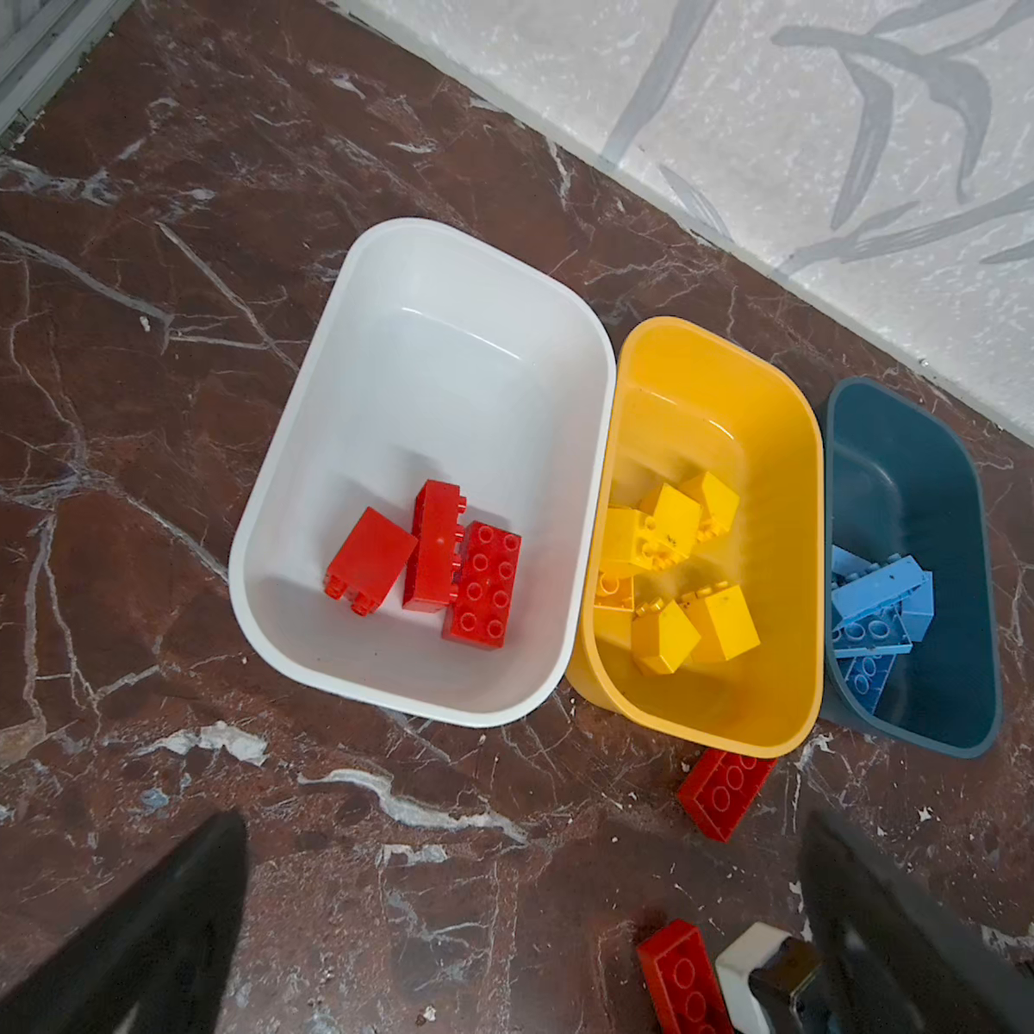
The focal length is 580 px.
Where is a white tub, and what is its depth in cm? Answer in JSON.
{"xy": [459, 371], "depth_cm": 38.2}
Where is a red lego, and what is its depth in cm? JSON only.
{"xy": [367, 565], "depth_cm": 29.6}
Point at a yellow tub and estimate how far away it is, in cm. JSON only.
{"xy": [706, 411], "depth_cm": 44.8}
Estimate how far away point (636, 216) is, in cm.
49.6
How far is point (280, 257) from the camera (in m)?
0.361
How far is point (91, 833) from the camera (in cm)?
25.3
